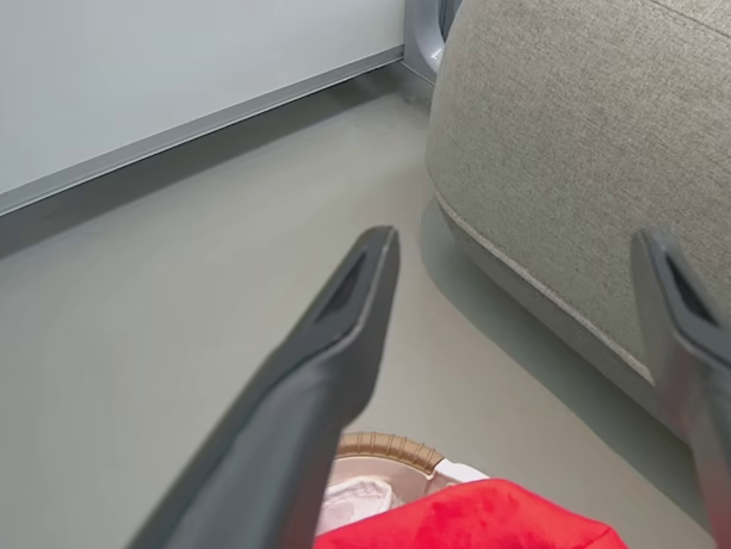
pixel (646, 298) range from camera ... 9 cm
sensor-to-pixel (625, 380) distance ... 40 cm
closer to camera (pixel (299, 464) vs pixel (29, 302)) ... Pixel (299, 464)
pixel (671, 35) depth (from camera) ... 27 cm
